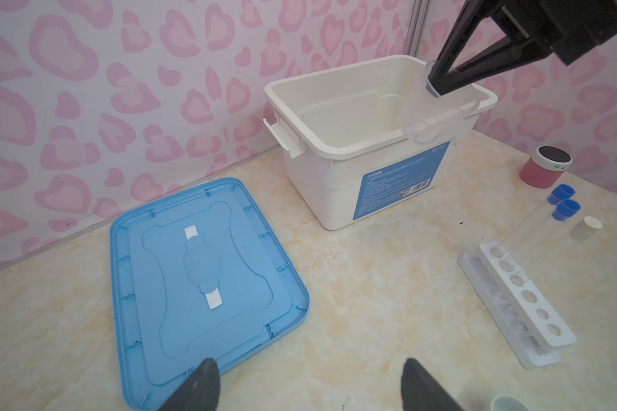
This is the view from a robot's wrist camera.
Q: In photo terms, if a rope tied to the moulded blue lid at (209, 291) is pulled leftwards, does the moulded blue lid at (209, 291) move away from the centre or toward the centre?
A: away from the centre
Q: Turned upside down by a half turn, would the image show the moulded blue lid at (209, 291) in its left half?
A: no
